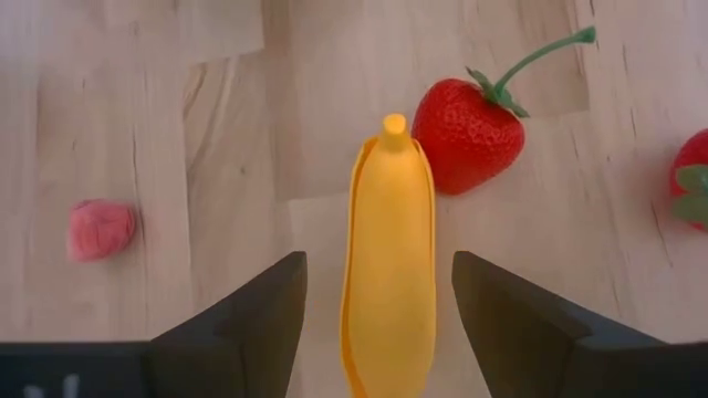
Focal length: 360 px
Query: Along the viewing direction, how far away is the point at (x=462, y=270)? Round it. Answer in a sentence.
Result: It's about 10 centimeters away.
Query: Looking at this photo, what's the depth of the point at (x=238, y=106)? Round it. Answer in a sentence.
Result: The point at (x=238, y=106) sits about 18 centimeters away.
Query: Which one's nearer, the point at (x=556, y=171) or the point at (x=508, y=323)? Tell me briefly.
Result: The point at (x=508, y=323), it seems.
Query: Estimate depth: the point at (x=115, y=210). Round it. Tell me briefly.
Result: Somewhere near 17 centimeters.
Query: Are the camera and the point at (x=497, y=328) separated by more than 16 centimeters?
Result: nope
